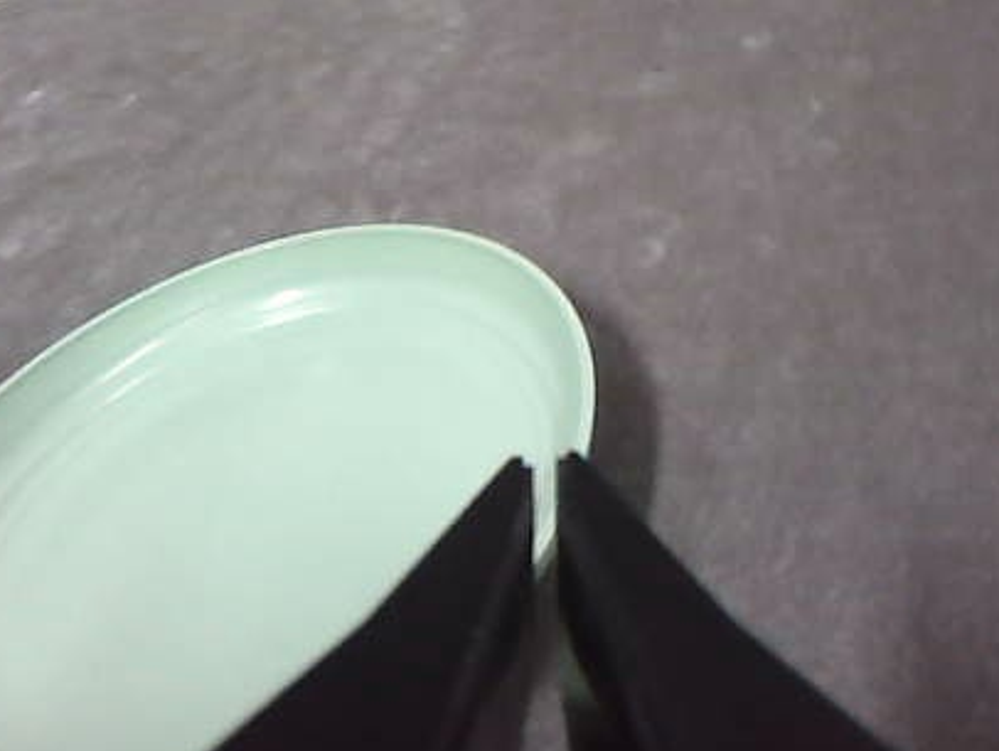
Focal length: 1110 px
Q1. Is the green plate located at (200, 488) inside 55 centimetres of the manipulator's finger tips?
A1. yes

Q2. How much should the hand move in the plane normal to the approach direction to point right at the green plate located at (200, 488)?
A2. left 9.7 centimetres, then down 11.3 centimetres

